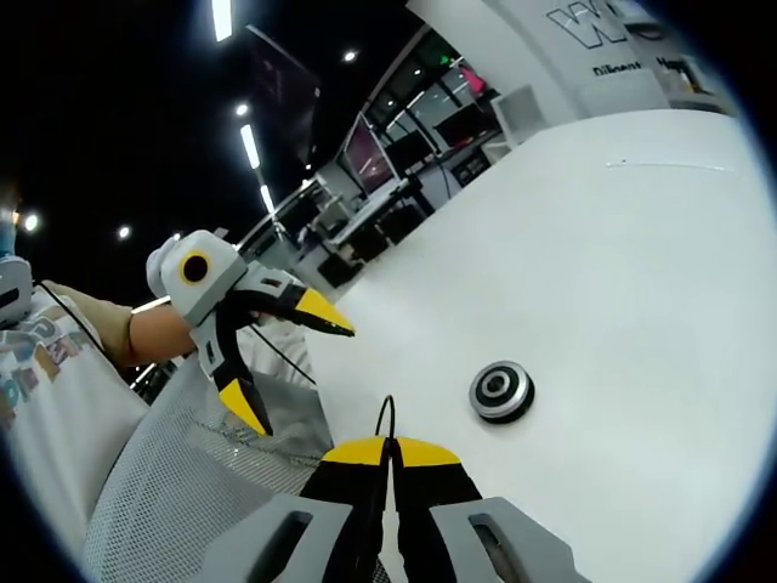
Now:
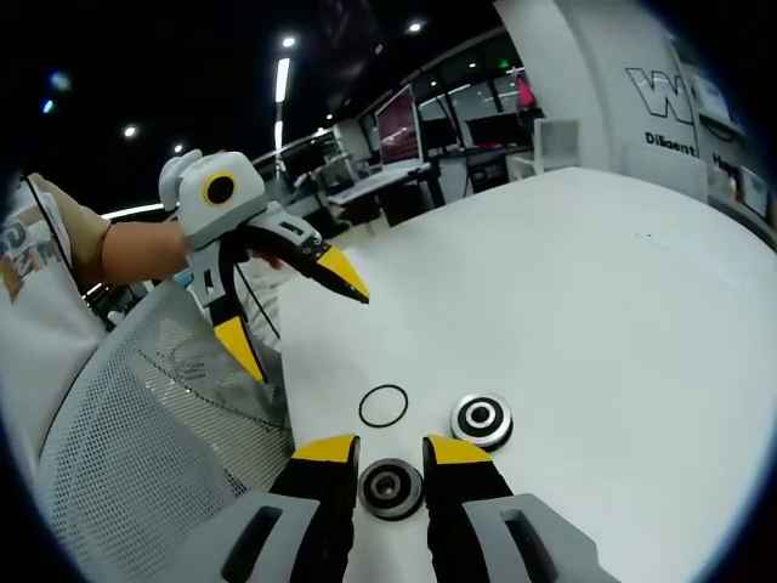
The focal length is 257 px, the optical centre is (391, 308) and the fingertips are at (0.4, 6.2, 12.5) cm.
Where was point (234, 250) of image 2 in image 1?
[232, 317]
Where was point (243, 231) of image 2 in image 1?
[233, 297]
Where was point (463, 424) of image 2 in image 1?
[481, 397]
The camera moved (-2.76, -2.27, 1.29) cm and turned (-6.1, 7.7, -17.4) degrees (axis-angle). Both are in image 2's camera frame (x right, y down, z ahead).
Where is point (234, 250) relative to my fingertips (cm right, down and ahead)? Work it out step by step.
Match in image 1: (232, 317)
Lens distortion: too large to triangulate
Depth by eye ≈ 19.7 cm
Right of the camera ≈ -14.1 cm
Down from the camera ≈ -5.2 cm
From the fingertips = (right, down, depth) - fingertips = (-14.1, -5.2, 19.7) - (0.4, 6.2, 12.5) = (-14.5, -11.4, 7.2) cm
If I closed now, would that point be between the fingertips? no
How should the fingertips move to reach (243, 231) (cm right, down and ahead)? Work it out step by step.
Match in image 1: (233, 297)
Lens distortion: too large to triangulate
Depth by eye ≈ 18.7 cm
Right of the camera ≈ -12.7 cm
Down from the camera ≈ -6.6 cm
From the fingertips = (right, down, depth) - fingertips = (-12.7, -6.6, 18.7) - (0.4, 6.2, 12.5) = (-13.1, -12.8, 6.2) cm
If I closed now, would that point be between the fingertips? no
